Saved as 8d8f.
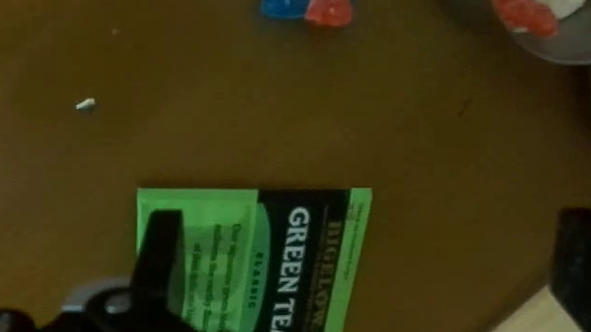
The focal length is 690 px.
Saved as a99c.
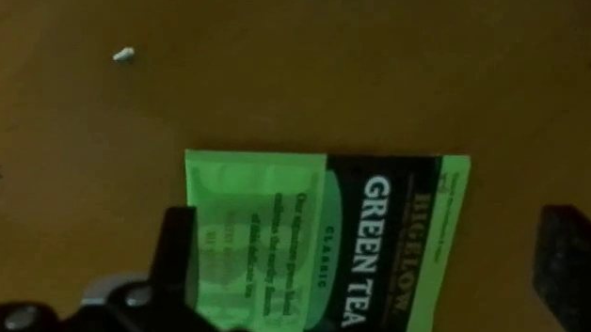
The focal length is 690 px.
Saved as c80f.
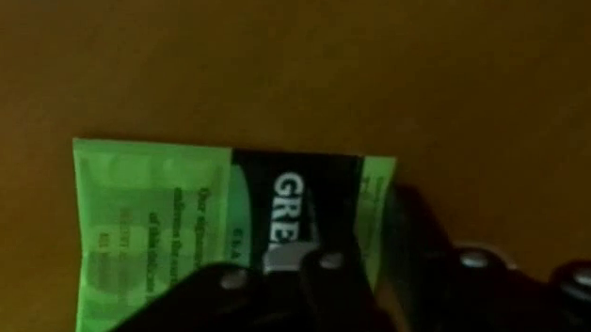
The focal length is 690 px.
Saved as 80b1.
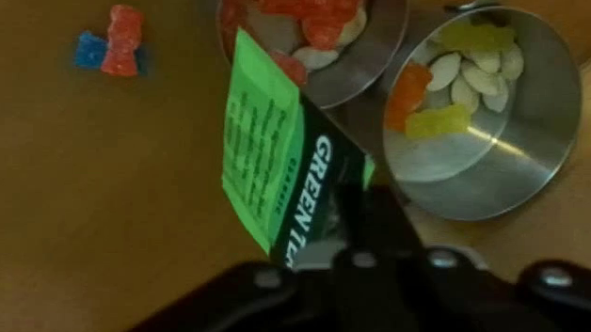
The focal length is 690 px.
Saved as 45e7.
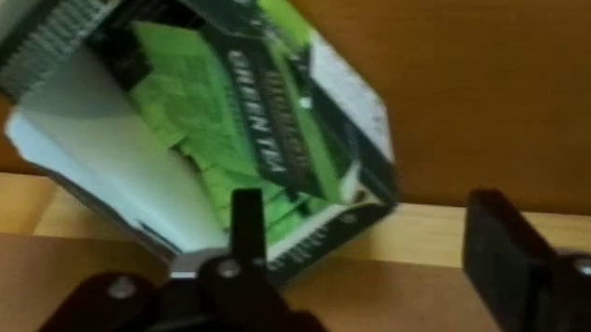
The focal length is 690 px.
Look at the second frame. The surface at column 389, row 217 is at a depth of 19.7 cm.
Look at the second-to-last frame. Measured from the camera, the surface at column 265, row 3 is 25.1 cm away.
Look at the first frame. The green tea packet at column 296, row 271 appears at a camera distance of 23.2 cm.
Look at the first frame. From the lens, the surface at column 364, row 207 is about 23.2 cm away.
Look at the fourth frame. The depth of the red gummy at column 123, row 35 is 24.5 cm.
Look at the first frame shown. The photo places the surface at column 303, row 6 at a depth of 19.0 cm.
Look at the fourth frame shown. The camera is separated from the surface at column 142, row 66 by 26.4 cm.
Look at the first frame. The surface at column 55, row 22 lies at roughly 17.9 cm from the camera.
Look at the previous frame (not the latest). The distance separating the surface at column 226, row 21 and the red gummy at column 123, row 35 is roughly 3.8 cm.
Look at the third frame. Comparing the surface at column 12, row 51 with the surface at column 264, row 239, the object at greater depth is the surface at column 264, row 239.
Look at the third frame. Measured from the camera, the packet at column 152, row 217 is 17.0 cm away.
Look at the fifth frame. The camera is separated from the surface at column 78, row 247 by 29.3 cm.
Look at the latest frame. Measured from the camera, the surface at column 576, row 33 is 28.6 cm away.
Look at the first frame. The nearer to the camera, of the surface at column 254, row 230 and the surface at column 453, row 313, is the surface at column 254, row 230.
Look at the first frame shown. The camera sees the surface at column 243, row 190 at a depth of 21.5 cm.
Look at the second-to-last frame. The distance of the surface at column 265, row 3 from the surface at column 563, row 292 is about 16.3 cm.
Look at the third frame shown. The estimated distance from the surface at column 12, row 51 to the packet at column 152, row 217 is 5.1 cm.
